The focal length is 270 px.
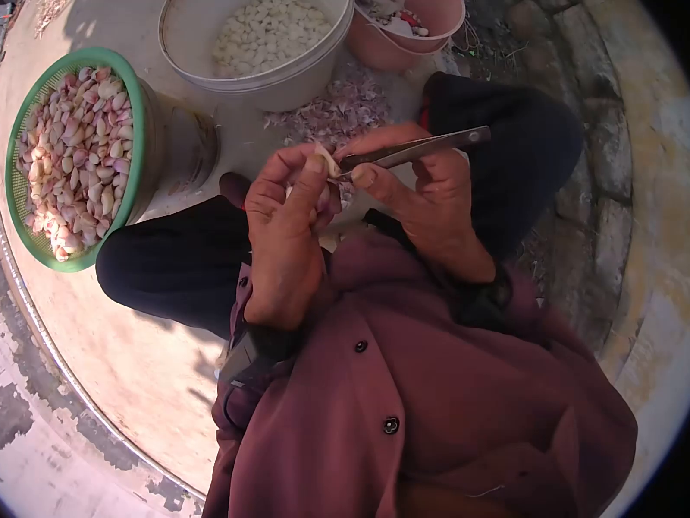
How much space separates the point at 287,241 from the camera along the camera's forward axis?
0.18 metres

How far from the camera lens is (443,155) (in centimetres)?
15.8

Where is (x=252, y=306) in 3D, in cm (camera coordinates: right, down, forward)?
(-7.7, 4.1, 21.0)

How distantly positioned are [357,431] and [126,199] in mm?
372

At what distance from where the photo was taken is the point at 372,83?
22.59 inches

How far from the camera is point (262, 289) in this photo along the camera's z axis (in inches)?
7.82

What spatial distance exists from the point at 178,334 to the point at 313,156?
37.32 inches

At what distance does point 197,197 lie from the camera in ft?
2.13

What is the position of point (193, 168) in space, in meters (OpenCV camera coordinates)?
(-0.335, -0.202, 0.497)

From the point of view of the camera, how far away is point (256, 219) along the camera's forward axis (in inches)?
7.74

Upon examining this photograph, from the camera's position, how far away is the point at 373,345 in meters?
0.21

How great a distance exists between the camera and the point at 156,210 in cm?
63.3

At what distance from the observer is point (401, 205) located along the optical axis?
180 mm

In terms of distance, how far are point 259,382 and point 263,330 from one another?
0.09 m

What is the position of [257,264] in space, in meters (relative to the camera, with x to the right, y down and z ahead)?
(-0.068, 0.005, 0.198)
